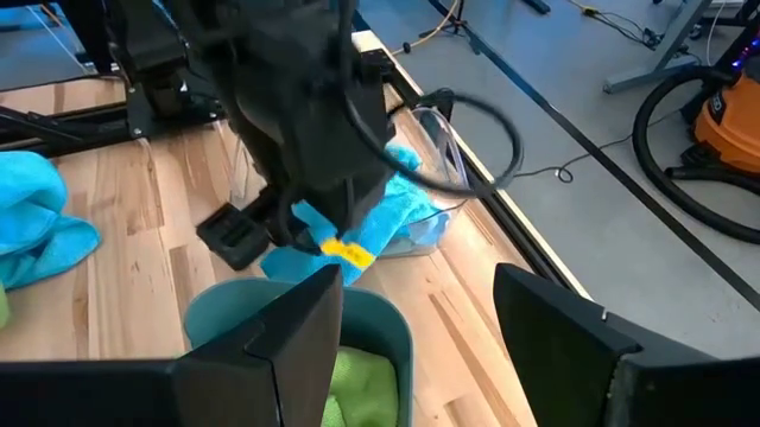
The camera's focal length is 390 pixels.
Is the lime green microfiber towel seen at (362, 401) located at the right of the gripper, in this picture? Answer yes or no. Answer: No
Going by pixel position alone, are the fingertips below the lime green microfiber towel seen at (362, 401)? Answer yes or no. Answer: No.
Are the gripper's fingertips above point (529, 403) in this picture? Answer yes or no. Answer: Yes.
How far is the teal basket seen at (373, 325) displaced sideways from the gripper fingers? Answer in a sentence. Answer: Seen from the wrist camera, the teal basket is offset from the fingertips by 24 mm left.
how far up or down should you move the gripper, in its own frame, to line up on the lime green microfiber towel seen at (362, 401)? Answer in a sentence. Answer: The TCP, moving up or down in the gripper's own frame to center on the lime green microfiber towel seen at (362, 401), needs to go 196 mm down.
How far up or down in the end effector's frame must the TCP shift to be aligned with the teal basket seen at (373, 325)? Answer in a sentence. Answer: The up/down move of the end effector in its own frame that lines it up with the teal basket seen at (373, 325) is 161 mm down.
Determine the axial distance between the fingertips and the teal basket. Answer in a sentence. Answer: Along the gripper's pointing direction, the teal basket lies ahead of the fingertips by 193 mm.
